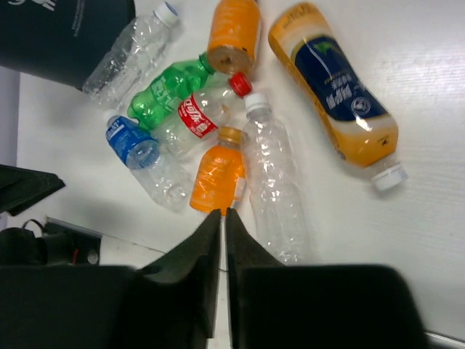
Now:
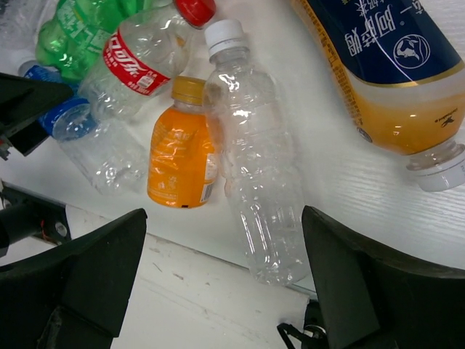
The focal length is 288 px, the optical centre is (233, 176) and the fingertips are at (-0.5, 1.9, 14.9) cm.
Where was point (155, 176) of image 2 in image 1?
[199, 189]
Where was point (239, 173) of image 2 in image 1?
[261, 185]
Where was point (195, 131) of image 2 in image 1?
[232, 160]
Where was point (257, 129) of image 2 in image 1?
[275, 156]
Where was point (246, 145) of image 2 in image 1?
[268, 166]
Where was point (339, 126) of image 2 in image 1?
[327, 157]
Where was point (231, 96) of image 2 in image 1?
[259, 135]
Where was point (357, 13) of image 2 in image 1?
[331, 88]
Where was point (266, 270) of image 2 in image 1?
[278, 254]
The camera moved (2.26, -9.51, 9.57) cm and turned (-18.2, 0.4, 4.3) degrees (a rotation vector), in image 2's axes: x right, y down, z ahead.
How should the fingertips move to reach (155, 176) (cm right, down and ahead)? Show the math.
Same point in image 1: (199, 189)
Lens distortion: small
Without the rotation = (199, 189) rotated by (18.2, -0.4, -4.3) degrees = (193, 98)
Parallax in y = 98 − 176 = -78 px
Pixels from centre = 98 − 176 = -78 px
Depth = (focal length × move down − pixels from centre × move ahead) ÷ parallax = (288 × (-9.51) − (-78) × 9.57) ÷ (-78) = (-2738.88 − (-746.46)) ÷ (-78) = -1992.42 ÷ (-78) = 25.5 cm
Right of the camera = (x − centre x) × depth ÷ focal length = (155 − 233) × 25.5 ÷ 288 = -6.9 cm
Down from the camera = (y − centre y) × depth ÷ focal length = (176 − 176) × 25.5 ÷ 288 = 0.0 cm
Offset = (right, down, depth) − fingertips = (-6.9, 0.0, 25.5) − (-0.5, 1.9, 14.9) = (-6.4, -1.9, 10.6) cm
Would closing now pinch that exact spot? no
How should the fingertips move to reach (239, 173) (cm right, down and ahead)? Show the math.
Same point in image 1: (261, 185)
Lens distortion: small
Without the rotation = (261, 185) rotated by (18.2, -0.4, -4.3) degrees = (257, 89)
Parallax in y = 89 − 173 = -84 px
Pixels from centre = 89 − 176 = -87 px
Depth = (focal length × move down − pixels from centre × move ahead) ÷ parallax = (288 × (-9.51) − (-87) × 9.57) ÷ (-84) = (-2738.88 − (-832.59)) ÷ (-84) = -1906.29 ÷ (-84) = 22.7 cm
Right of the camera = (x − centre x) × depth ÷ focal length = (239 − 233) × 22.7 ÷ 288 = 0.5 cm
Down from the camera = (y − centre y) × depth ÷ focal length = (173 − 176) × 22.7 ÷ 288 = -0.2 cm
Offset = (right, down, depth) − fingertips = (0.5, -0.2, 22.7) − (-0.5, 1.9, 14.9) = (1.0, -2.1, 7.8) cm
Would closing now pinch that exact spot? no
